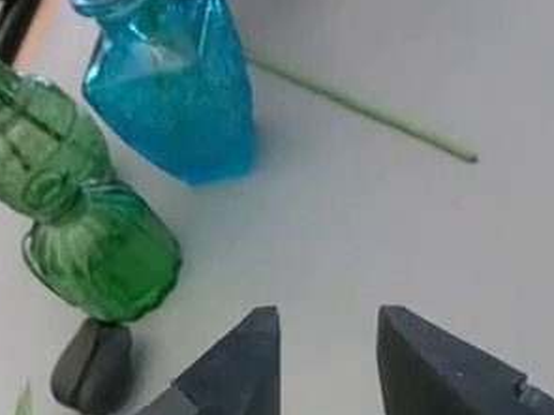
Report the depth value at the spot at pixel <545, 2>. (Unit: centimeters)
The camera is 36.3 cm from the spot at pixel <545, 2>.

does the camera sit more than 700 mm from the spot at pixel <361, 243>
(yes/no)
No.

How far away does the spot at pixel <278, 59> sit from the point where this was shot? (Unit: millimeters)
416 mm, roughly.

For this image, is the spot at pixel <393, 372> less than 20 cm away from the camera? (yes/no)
Yes.

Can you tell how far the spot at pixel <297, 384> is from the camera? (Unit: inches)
10.8 in from the camera.

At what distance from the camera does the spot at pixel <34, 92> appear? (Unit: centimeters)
33.7 cm from the camera.

